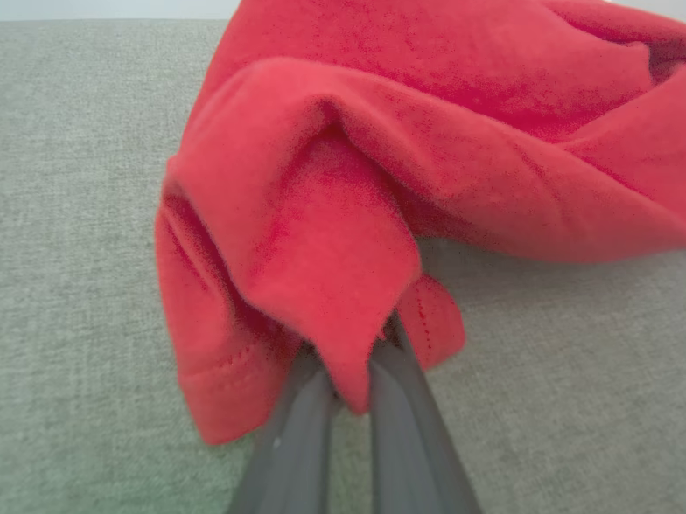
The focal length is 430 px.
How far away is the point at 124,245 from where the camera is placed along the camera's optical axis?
0.133 meters

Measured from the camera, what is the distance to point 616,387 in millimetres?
129

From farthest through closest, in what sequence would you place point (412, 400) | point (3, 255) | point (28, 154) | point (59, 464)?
point (28, 154), point (3, 255), point (59, 464), point (412, 400)

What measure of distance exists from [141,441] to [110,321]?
1.40 inches

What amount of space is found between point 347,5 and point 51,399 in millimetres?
143

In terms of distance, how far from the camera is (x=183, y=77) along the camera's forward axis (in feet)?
0.700

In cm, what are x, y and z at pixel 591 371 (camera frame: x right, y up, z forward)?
(8.0, -3.7, 13.1)

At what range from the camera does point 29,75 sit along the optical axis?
0.656 ft

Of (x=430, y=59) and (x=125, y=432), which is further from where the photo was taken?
(x=430, y=59)

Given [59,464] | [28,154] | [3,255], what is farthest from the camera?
[28,154]

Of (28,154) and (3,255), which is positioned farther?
(28,154)

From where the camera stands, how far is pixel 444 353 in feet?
0.401

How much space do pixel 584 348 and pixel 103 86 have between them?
0.228 m

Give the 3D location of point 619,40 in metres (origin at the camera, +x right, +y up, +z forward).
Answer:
(0.105, 0.082, 0.158)

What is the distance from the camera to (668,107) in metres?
0.140

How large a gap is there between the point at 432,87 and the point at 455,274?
0.063 metres

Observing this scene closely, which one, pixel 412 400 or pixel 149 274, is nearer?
pixel 412 400

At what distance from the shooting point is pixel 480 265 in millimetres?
153

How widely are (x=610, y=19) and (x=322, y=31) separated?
0.363 feet

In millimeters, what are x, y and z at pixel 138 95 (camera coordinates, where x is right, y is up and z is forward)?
(-93, 74, 195)

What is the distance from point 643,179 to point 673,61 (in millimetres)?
63

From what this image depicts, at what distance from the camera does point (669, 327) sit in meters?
0.149

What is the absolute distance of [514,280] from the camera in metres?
0.150
